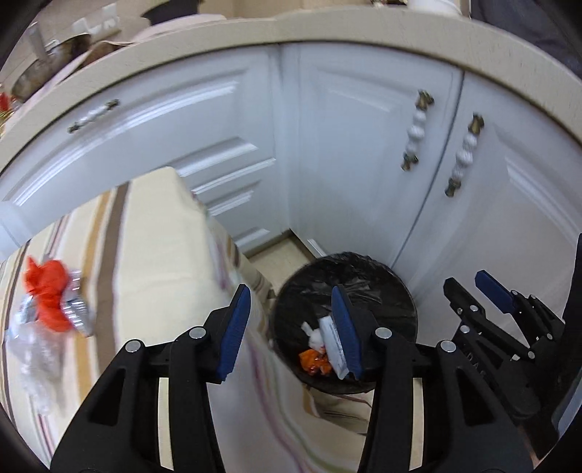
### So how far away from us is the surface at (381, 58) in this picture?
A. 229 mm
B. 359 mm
A.

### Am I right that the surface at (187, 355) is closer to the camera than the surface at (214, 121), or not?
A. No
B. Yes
B.

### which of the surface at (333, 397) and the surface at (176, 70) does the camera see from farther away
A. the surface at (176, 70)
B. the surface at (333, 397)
B.

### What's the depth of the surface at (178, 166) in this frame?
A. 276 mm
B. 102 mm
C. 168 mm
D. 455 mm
D.

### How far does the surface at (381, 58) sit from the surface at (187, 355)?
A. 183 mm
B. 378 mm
B.

